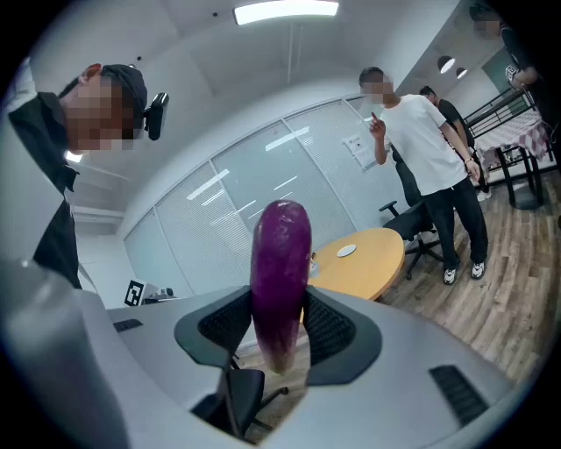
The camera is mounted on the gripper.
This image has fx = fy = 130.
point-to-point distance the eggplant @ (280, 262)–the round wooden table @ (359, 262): 78.1 cm
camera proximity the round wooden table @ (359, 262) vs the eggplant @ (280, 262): the eggplant
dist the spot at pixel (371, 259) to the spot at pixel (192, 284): 196.5 cm
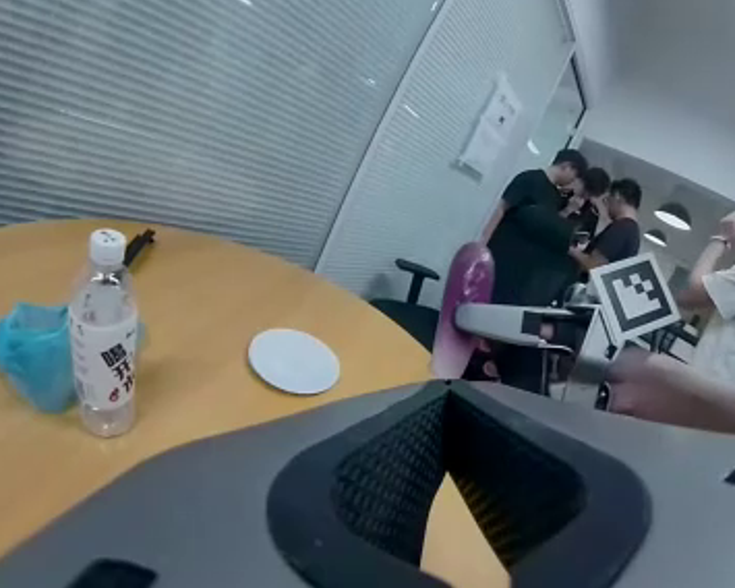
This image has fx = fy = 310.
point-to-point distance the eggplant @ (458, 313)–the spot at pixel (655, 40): 292.9 cm
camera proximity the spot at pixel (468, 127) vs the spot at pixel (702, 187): the spot at pixel (468, 127)
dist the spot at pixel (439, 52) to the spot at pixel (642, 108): 224.6 cm
